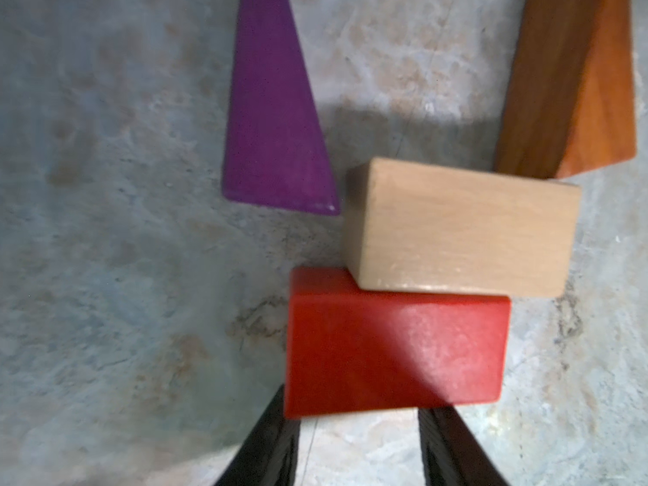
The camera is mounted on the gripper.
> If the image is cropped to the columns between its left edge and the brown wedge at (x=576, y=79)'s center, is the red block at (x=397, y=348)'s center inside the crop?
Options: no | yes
yes
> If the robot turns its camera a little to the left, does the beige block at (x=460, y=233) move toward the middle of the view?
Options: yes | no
no
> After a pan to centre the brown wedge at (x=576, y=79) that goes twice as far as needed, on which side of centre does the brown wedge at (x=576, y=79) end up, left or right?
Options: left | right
left
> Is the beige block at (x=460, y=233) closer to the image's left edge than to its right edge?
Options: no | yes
no
